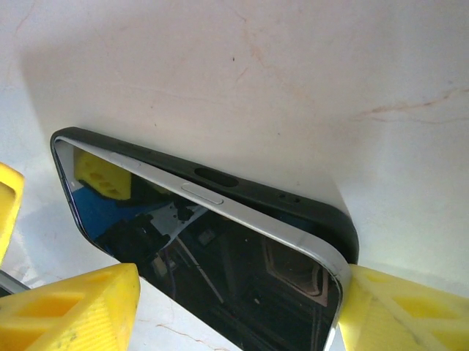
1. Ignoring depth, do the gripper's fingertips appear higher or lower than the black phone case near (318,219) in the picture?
Lower.
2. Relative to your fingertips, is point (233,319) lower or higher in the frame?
Lower.
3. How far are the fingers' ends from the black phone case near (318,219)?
Around 33mm.
